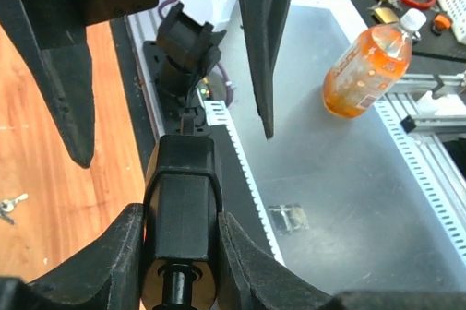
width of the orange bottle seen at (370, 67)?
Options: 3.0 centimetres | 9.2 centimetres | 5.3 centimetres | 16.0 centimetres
9.2 centimetres
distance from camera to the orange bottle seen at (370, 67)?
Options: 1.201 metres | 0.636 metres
0.636 metres
